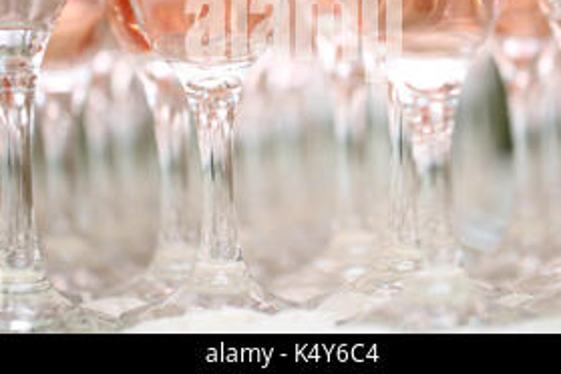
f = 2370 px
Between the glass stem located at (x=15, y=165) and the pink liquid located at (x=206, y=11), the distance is nine centimetres.
